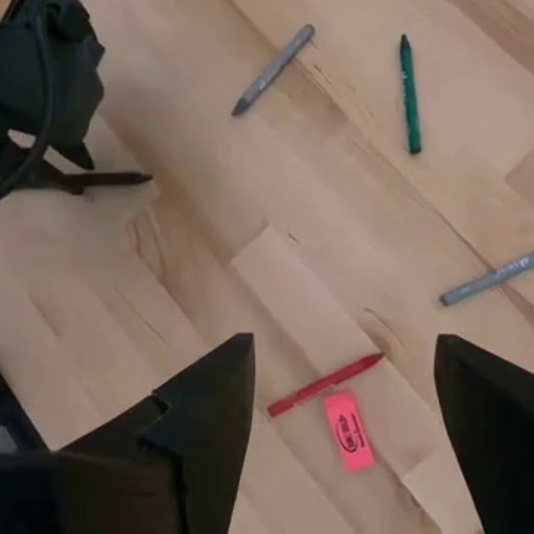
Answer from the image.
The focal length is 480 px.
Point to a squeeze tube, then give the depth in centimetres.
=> No squeeze tube in this image
